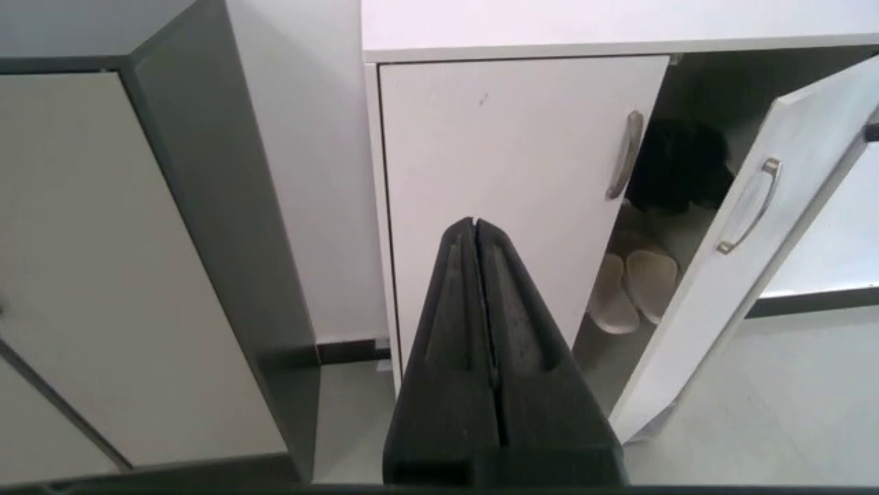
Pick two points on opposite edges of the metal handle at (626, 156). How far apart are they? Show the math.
Actual size ≈ 8.8 cm
Edge pixels: (614, 199), (639, 112)
Apparent size = √((639 - 614)² + (199 - 112)²) = 91 px
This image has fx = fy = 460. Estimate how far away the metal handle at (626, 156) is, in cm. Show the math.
Distance from the camera = focal length · actual size / apparent size = 460 · 8.8 / 91 = 44.5 cm
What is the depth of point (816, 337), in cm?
106.8
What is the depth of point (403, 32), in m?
0.355
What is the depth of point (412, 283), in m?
0.494
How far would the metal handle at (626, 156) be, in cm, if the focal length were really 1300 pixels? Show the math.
Distance from the camera = focal length · actual size / apparent size = 1300 · 8.8 / 91 = 125.7 cm
